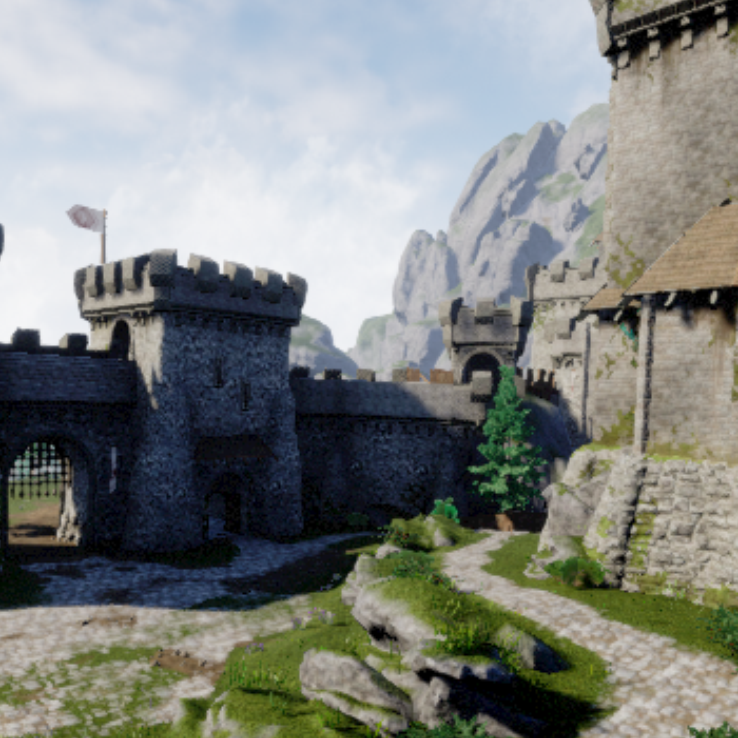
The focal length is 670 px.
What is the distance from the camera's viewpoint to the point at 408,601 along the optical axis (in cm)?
1705

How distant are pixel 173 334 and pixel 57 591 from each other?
53.1ft

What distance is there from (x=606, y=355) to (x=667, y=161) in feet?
25.6

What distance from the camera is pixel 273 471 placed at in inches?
1732

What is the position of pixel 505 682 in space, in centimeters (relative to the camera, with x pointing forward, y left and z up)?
(1286, -261, -613)

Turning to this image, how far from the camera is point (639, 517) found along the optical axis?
77.2ft

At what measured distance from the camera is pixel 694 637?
1778 cm

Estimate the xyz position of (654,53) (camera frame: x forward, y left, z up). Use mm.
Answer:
(28122, -11075, 12178)

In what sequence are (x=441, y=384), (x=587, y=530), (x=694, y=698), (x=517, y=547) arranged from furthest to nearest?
(x=441, y=384) > (x=517, y=547) > (x=587, y=530) > (x=694, y=698)

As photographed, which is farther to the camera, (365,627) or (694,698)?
(365,627)

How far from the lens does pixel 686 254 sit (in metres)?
24.4

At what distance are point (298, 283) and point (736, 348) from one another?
95.0ft

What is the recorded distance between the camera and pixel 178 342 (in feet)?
130

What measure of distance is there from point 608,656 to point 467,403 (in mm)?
32476

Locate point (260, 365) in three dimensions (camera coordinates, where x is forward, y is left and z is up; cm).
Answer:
(4427, 728, 2)

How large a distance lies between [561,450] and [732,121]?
28.9 m

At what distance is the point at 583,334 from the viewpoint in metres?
62.9

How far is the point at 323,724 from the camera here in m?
12.3

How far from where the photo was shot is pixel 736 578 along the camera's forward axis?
68.2 feet

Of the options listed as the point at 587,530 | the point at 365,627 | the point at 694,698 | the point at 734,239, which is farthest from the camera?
the point at 587,530

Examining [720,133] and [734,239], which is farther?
[720,133]

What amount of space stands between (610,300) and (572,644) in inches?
614
